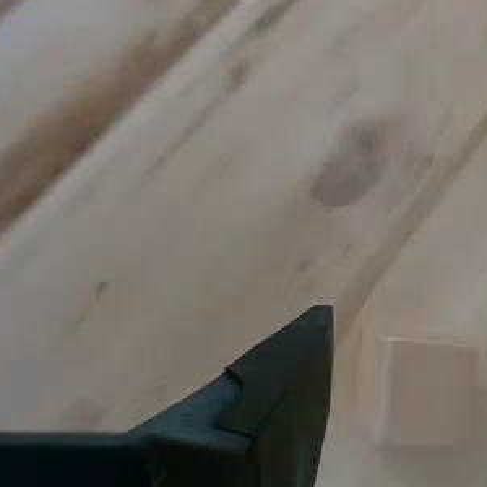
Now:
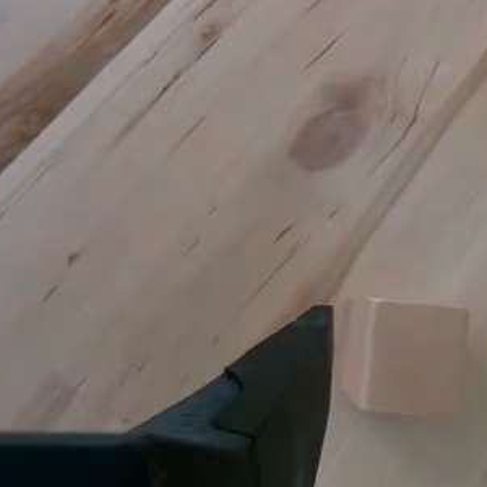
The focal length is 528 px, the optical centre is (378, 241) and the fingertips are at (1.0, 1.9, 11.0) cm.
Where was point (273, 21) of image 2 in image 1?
[300, 60]
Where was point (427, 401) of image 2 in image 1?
[438, 435]
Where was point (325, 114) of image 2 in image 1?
[347, 153]
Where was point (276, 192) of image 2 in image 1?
[297, 227]
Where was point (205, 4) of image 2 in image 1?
[235, 41]
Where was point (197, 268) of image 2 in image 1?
[220, 299]
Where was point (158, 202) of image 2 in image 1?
[185, 234]
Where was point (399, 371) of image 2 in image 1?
[413, 407]
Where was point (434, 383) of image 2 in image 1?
[444, 418]
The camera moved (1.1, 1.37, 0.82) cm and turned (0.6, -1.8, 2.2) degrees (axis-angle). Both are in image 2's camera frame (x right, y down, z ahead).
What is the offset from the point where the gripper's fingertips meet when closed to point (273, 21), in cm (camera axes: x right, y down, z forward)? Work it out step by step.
Match in image 1: (300, 60)
Lens distortion: small
Corrected for the turn = (300, 60) rotated by (-0.6, 1.8, -2.2) degrees = (310, 70)
Disparity in y = 70 - 21 = 49 px
Pixels from centre = 70 - 241 = -171 px
Depth = (focal length * move down - pixels from centre * move ahead) / disparity = (528 * 1.37 - (-171) * 0.82) / 49 = (723.36 - (-140.22)) / 49 = 863.58 / 49 = 17.6 cm
Right of the camera = (x - centre x) * depth / focal length = (273 - 378) * 17.6 / 528 = -3.5 cm
Down from the camera = (y - centre y) * depth / focal length = (21 - 241) * 17.6 / 528 = -7.3 cm
Offset = (right, down, depth) - fingertips = (-3.5, -7.3, 17.6) - (1.0, 1.9, 11.0) = (-4.5, -9.2, 6.6) cm
Between the fingers? no
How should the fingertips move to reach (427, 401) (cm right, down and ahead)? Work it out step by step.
Match in image 1: (438, 435)
Lens distortion: small
Corrected for the turn = (438, 435) rotated by (-0.6, 1.8, -2.2) degrees = (463, 439)
Disparity in y = 439 - 401 = 38 px
Pixels from centre = 439 - 241 = 198 px
Depth = (focal length * move down - pixels from centre * move ahead) / disparity = (528 * 1.37 - 198 * 0.82) / 38 = (723.36 - 162.36) / 38 = 561 / 38 = 14.8 cm
Right of the camera = (x - centre x) * depth / focal length = (427 - 378) * 14.8 / 528 = 1.4 cm
Down from the camera = (y - centre y) * depth / focal length = (401 - 241) * 14.8 / 528 = 4.5 cm
Offset = (right, down, depth) - fingertips = (1.4, 4.5, 14.8) - (1.0, 1.9, 11.0) = (0.4, 2.6, 3.8) cm
Between the fingers? no
